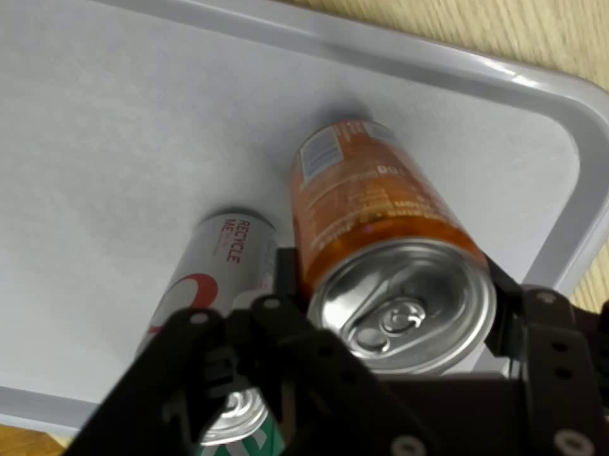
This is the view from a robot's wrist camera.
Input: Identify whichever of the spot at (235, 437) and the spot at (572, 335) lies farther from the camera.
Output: the spot at (235, 437)
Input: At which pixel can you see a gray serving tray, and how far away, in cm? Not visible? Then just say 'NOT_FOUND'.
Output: (42, 159), 24.1 centimetres
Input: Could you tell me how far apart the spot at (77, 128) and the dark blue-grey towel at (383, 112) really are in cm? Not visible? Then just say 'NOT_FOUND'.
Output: NOT_FOUND
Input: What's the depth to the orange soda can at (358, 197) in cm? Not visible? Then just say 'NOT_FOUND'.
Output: around 14.7 centimetres
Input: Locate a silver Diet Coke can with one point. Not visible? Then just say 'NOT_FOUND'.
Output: (228, 259)
